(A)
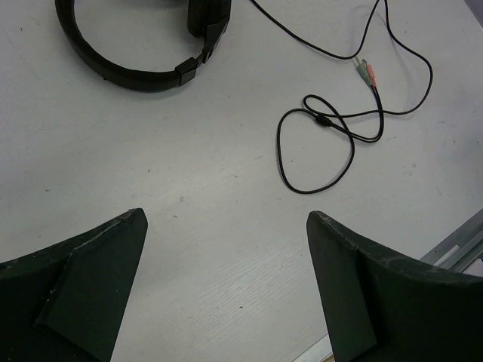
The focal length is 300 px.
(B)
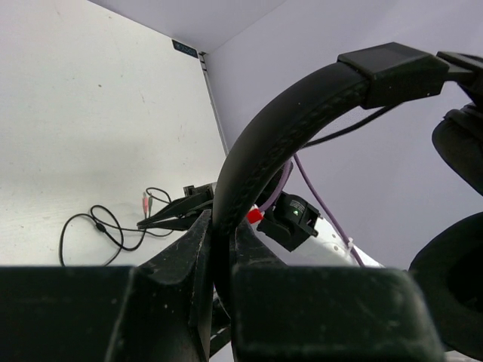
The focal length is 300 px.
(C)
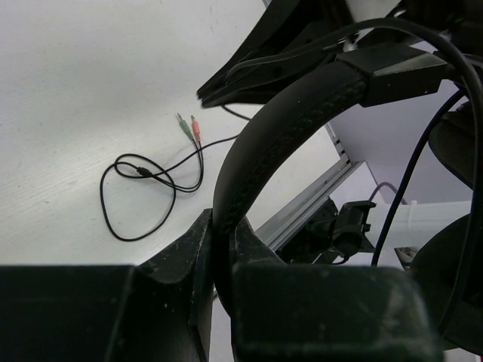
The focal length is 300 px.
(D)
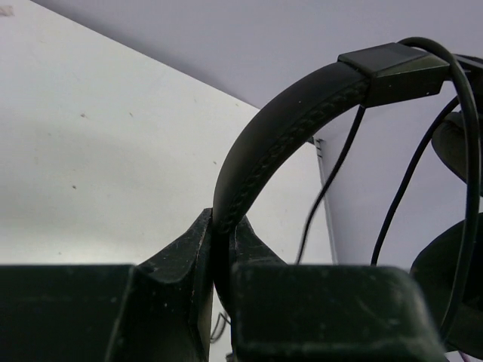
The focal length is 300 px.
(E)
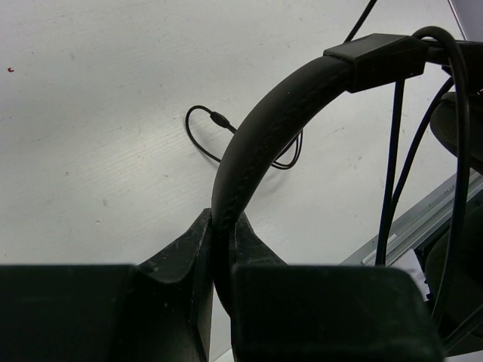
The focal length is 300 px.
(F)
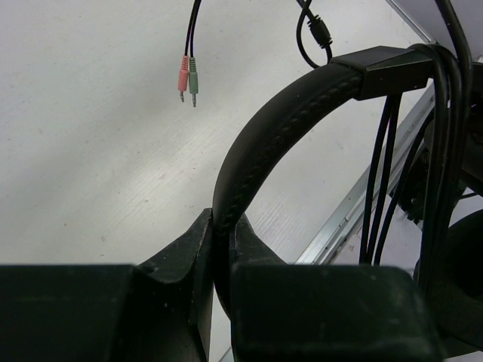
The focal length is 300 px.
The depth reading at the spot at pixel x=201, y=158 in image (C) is 50 cm.
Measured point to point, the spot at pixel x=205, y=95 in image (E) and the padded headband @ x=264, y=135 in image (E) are 26 cm apart.
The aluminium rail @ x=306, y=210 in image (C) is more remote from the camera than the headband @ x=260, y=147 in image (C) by 51 cm.
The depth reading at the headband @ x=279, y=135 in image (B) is 9 cm.
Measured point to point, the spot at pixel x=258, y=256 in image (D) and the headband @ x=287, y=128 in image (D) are 4 cm apart.
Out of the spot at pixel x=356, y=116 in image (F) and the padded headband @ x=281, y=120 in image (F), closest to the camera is the padded headband @ x=281, y=120 in image (F).
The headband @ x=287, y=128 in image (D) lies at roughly 9 cm from the camera.
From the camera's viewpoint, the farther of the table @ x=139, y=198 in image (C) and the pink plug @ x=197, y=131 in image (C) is the pink plug.
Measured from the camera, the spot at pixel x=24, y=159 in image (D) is 46 cm away.
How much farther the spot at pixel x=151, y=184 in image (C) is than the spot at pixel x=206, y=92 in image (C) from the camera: 19 cm.
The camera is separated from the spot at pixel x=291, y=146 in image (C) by 9 cm.
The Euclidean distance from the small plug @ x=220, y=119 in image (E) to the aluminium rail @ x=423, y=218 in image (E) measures 34 cm.
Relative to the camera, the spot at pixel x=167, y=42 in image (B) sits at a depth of 86 cm.
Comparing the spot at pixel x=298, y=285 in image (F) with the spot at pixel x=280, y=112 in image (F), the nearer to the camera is the spot at pixel x=298, y=285 in image (F).
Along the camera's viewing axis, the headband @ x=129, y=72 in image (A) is 30 cm out.
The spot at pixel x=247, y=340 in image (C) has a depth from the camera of 3 cm.
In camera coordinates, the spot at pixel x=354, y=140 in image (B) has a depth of 79 cm.
